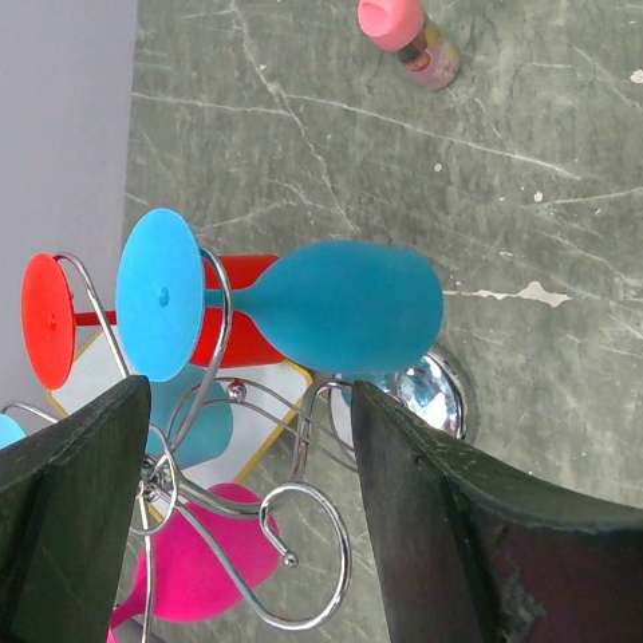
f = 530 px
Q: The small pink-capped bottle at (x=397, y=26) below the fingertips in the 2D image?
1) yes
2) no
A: 2) no
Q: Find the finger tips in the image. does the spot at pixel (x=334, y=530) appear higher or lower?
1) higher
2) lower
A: 2) lower
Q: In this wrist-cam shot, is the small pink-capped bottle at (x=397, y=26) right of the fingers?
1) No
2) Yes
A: 2) Yes
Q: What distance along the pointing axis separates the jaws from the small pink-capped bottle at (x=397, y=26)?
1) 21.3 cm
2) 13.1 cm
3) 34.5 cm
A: 3) 34.5 cm
